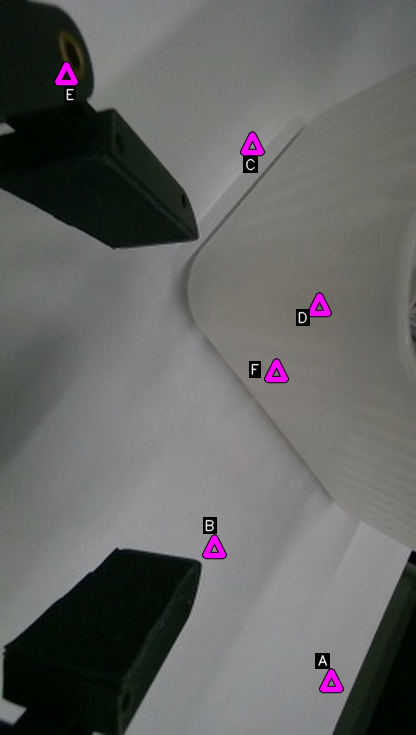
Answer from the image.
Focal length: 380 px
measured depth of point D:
10 cm
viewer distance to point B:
20 cm
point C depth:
16 cm
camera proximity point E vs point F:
point E
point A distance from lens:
34 cm
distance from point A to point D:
39 cm
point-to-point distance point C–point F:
10 cm
